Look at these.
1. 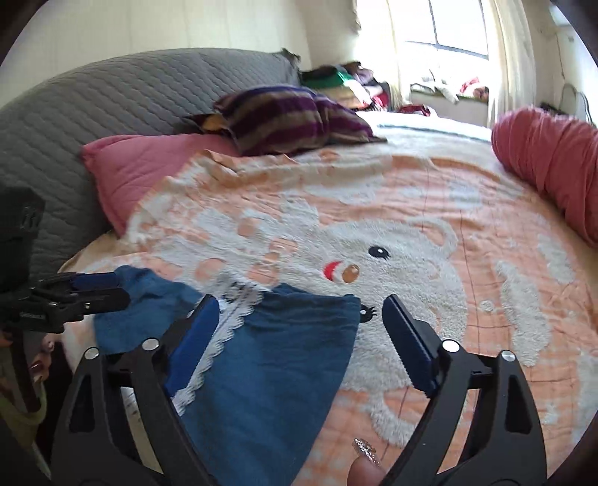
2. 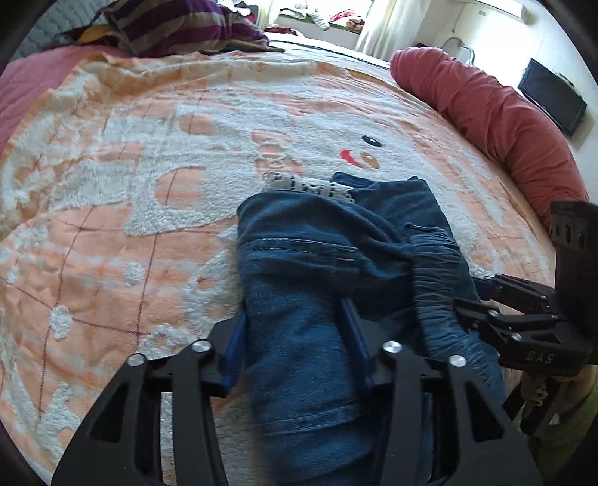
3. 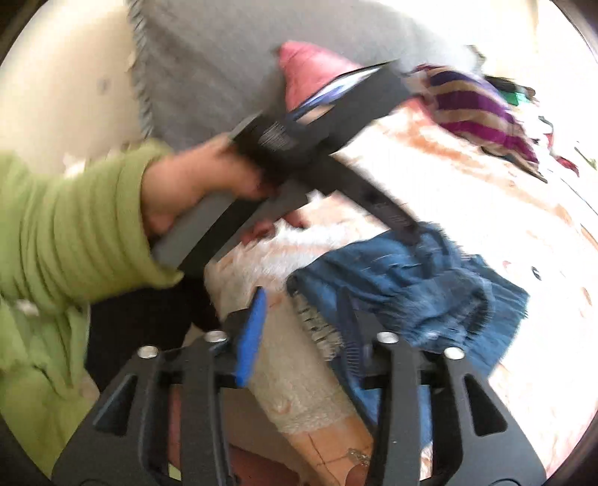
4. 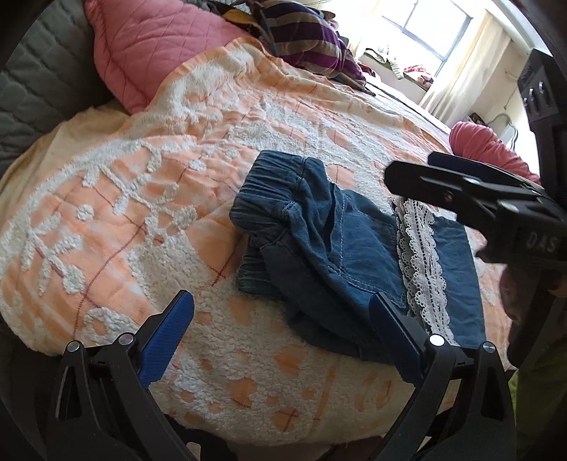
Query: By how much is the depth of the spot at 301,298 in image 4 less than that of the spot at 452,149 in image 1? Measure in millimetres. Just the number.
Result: 574
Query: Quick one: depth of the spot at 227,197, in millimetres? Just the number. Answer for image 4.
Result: 181
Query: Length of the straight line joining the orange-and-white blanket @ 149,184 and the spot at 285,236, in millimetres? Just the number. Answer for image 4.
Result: 136
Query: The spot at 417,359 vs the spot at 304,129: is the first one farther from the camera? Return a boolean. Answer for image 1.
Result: false
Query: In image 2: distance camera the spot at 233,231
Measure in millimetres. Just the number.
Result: 162
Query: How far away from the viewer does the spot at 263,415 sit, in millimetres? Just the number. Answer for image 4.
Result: 105
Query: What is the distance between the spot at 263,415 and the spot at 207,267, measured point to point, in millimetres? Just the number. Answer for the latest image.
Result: 109
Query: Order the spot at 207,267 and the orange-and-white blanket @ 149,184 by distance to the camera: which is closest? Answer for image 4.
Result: spot at 207,267
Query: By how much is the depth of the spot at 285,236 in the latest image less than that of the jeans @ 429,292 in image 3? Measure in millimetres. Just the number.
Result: 33
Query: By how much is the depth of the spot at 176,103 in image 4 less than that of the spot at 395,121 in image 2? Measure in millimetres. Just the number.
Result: 167
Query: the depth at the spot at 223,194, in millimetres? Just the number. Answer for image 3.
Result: 118
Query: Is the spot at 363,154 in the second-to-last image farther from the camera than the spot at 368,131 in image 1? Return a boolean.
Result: false
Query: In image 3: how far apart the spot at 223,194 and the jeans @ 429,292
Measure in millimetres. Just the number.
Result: 167
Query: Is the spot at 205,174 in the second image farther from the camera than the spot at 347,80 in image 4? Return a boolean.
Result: false
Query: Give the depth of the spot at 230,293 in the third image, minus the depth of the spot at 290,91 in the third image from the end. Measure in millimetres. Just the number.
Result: -109
